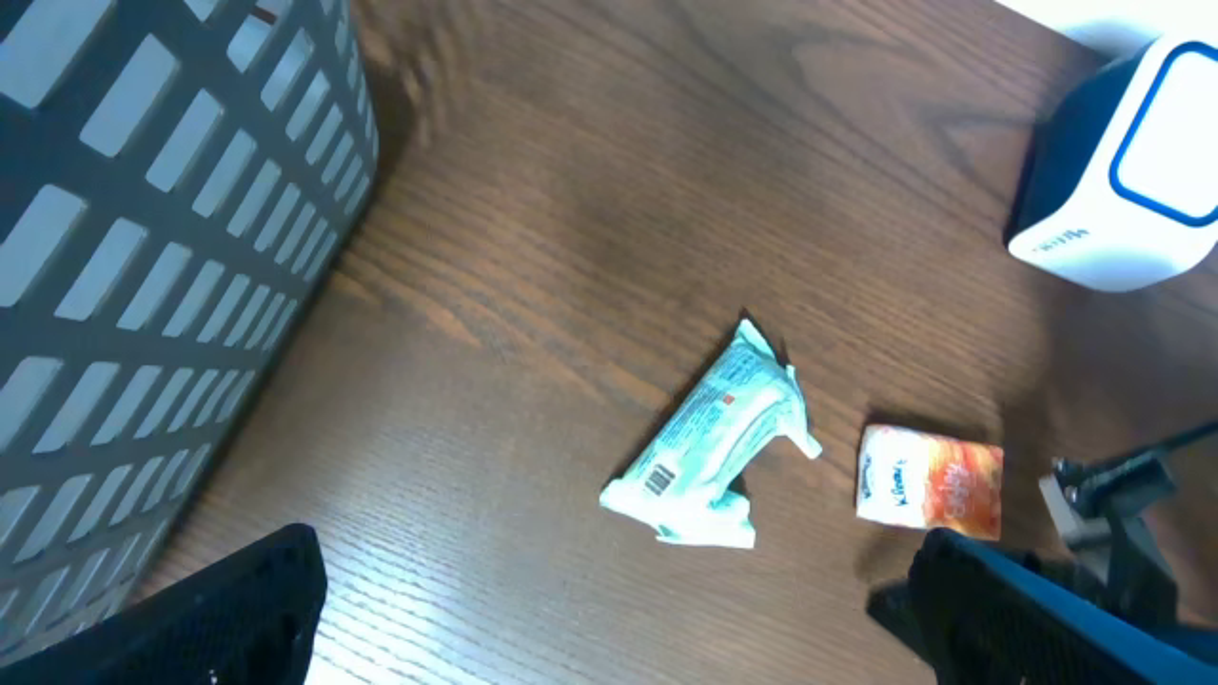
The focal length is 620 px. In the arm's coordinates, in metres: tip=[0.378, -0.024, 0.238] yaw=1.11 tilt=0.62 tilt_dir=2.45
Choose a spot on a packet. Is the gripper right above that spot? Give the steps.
Packet: at (743, 408)
Going straight down, the gripper lands at: (535, 468)
Error right in the image: about 0.102 m
Error up in the image: about 0.034 m
Image right, in the arm's axes = (cos(yaw), sin(yaw)) = (cos(1.11), sin(1.11)) = (0.445, 0.896)
Image up, in the arm's axes = (-sin(yaw), cos(yaw)) = (-0.896, 0.445)
Move = error right * image right + error up * image up = 0.102 * (0.445, 0.896) + 0.034 * (-0.896, 0.445) = (0.015, 0.107) m
Goal = tip + move = (0.378, -0.024) + (0.015, 0.107) = (0.393, 0.083) m
Length of the move = sqrt(0.015^2 + 0.107^2) = 0.108 m
Lined up (within 0.02 m)? 0.108 >= 0.02, so no
